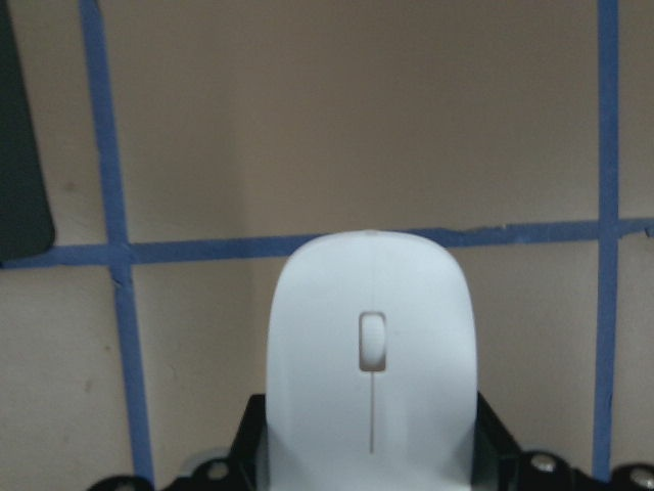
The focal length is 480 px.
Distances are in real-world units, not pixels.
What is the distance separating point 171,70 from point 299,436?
171mm

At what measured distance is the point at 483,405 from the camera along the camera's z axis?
141 millimetres

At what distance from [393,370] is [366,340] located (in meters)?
0.011

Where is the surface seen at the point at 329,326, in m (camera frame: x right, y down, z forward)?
(0.000, 0.022, 0.128)

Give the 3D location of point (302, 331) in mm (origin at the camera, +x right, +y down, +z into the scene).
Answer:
(-7, 23, 128)

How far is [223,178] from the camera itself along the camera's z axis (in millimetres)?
225

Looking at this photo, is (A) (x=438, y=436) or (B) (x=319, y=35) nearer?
(A) (x=438, y=436)

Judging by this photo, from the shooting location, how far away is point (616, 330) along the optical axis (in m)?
0.243

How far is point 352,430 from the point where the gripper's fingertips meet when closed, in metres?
0.033

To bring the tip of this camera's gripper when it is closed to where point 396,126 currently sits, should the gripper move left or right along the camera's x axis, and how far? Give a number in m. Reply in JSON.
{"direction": "right", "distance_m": 0.020}

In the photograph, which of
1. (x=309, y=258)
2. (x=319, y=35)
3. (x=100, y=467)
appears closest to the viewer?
(x=309, y=258)

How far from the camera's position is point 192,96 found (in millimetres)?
219

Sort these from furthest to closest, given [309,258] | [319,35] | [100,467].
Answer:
[100,467] → [319,35] → [309,258]

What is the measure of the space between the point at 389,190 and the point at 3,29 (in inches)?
7.44

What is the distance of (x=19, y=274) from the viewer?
0.742 ft

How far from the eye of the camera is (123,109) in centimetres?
21.9

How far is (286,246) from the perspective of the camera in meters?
0.230

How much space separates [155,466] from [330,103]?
20.1cm

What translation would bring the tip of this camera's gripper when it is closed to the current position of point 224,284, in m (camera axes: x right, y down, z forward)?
(-0.063, -0.038, 0.071)

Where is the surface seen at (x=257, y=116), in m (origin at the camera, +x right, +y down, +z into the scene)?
(-0.034, -0.060, 0.222)

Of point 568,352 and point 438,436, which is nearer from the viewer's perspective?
point 438,436

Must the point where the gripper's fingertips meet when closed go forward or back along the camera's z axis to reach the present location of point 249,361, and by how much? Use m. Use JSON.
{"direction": "forward", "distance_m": 0.077}

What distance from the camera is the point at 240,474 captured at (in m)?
0.109

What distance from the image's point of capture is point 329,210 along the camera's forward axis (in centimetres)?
22.9

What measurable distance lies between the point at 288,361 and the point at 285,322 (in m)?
0.011

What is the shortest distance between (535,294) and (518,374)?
4.3 centimetres

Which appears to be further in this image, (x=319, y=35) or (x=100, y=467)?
(x=100, y=467)
